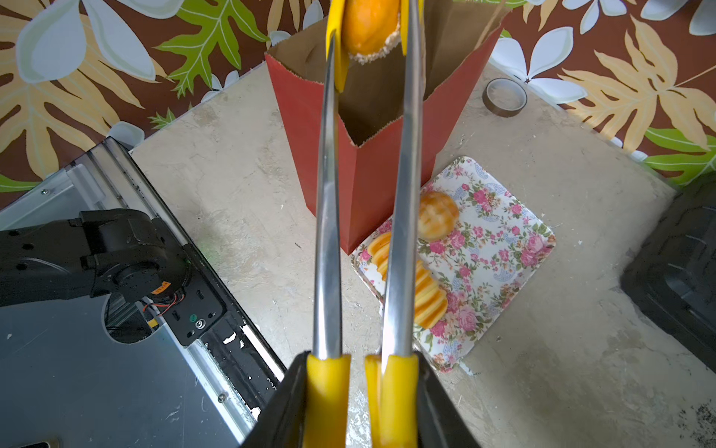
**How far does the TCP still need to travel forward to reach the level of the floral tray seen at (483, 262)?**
about 284 mm

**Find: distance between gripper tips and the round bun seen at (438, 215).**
about 328 mm

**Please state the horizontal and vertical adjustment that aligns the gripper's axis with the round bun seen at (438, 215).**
right 125 mm; down 77 mm

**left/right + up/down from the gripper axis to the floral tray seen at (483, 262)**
right 207 mm; down 151 mm

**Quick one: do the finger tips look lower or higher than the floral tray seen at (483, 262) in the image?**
lower

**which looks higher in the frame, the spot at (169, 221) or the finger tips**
the spot at (169, 221)

